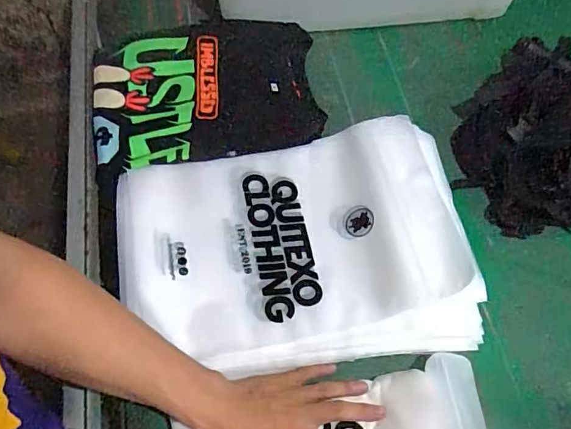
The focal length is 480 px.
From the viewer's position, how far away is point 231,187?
627 millimetres

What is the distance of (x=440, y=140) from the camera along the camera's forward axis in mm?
732

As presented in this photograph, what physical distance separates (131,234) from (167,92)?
0.231 meters

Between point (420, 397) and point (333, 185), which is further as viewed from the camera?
point (333, 185)

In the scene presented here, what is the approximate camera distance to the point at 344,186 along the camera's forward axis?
60.7 centimetres

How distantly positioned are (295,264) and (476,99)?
0.426 metres

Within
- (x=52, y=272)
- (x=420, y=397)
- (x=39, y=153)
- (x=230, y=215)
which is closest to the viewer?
(x=52, y=272)

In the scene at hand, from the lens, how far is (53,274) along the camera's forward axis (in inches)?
15.56

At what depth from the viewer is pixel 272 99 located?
2.309ft

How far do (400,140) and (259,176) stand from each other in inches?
7.25

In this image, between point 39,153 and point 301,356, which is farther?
point 39,153

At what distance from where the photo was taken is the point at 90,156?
65.7 centimetres

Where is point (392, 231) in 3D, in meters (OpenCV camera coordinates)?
(0.127, 0.020, 0.569)

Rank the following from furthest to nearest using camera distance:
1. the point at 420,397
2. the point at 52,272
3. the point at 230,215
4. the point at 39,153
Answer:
the point at 39,153 → the point at 230,215 → the point at 420,397 → the point at 52,272

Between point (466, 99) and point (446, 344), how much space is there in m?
0.433

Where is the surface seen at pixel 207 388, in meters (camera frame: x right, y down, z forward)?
(-0.074, 0.166, 0.454)

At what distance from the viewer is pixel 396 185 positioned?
593 mm

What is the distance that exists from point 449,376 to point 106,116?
54.2 centimetres

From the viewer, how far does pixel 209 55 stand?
0.733 meters

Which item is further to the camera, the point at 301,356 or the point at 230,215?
the point at 230,215

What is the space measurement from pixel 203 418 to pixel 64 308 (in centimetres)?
16.1

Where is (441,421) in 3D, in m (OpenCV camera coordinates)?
(0.160, 0.211, 0.474)

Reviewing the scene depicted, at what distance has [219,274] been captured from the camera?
561mm
